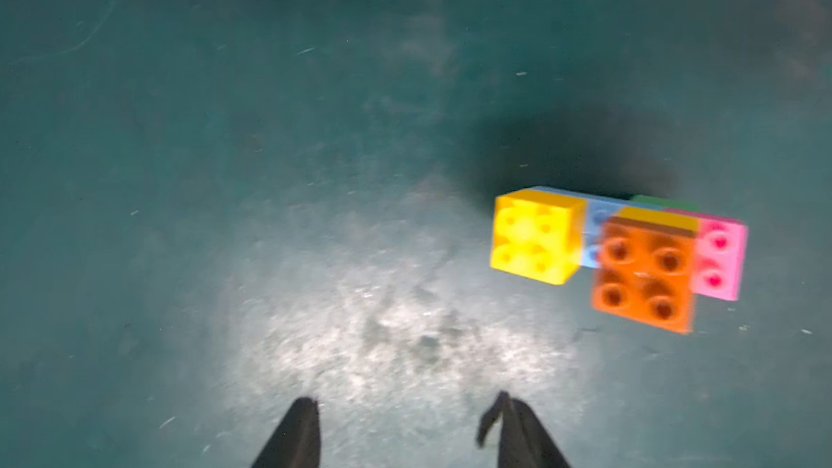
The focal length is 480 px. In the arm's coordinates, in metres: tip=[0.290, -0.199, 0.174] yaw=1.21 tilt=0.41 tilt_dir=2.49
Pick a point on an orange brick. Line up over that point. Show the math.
Orange brick: pixel (647, 279)
Going straight down, the gripper lands at: (370, 241)
Error right in the image ≈ 0.095 m
Error up in the image ≈ 0.006 m (as if seen from straight overhead; perspective puts the point's pixel below the landing spot)
Image right, in the arm's axes = (cos(yaw), sin(yaw)) = (cos(1.21), sin(1.21)) = (0.353, 0.936)
Image up, in the arm's axes = (-sin(yaw), cos(yaw)) = (-0.936, 0.353)
Move = error right × image right + error up × image up = 0.095 × (0.353, 0.936) + 0.006 × (-0.936, 0.353) = (0.028, 0.091) m
Target = tip + move = (0.290, -0.199) + (0.028, 0.091) = (0.318, -0.108) m
Distance to move = √(0.028² + 0.091²) = 0.095 m
Lined up already (within 0.02 m)? 0.095 ≥ 0.02, so no
